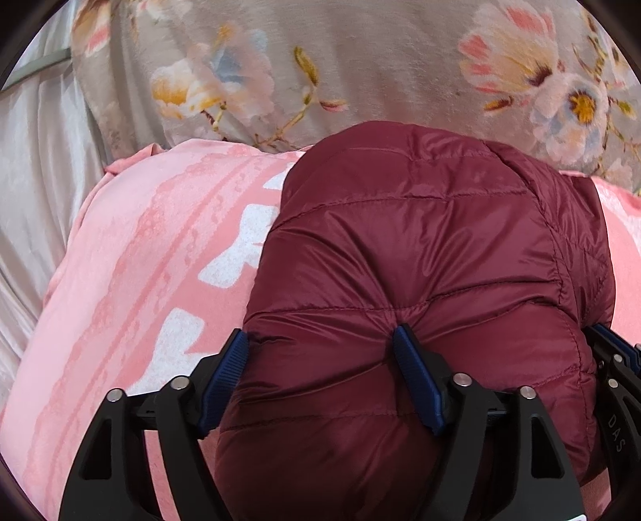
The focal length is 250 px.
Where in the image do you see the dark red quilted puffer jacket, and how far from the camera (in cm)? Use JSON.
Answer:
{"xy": [433, 257], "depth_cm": 11.3}

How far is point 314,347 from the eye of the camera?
0.104m

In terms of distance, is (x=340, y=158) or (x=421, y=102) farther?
(x=421, y=102)

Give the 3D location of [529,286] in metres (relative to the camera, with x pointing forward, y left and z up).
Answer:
(0.092, -0.104, -0.009)

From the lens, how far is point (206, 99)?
0.341 metres

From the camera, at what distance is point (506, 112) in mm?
246

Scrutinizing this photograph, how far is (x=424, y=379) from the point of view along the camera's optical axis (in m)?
0.074

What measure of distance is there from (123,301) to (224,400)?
210 mm

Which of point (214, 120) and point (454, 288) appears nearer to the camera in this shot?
point (454, 288)

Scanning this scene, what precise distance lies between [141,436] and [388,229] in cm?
14.2

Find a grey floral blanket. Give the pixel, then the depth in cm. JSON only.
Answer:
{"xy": [361, 60], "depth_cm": 25.1}

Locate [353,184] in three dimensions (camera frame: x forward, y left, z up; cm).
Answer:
(14.0, -1.9, 5.0)

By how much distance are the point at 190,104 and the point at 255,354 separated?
1.553 ft

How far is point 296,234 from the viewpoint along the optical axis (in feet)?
0.445

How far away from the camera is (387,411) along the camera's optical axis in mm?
84

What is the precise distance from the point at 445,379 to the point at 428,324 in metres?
0.038

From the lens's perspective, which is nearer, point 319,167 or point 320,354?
point 320,354

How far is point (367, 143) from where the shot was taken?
16.7 cm

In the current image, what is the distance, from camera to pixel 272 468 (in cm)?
6.8
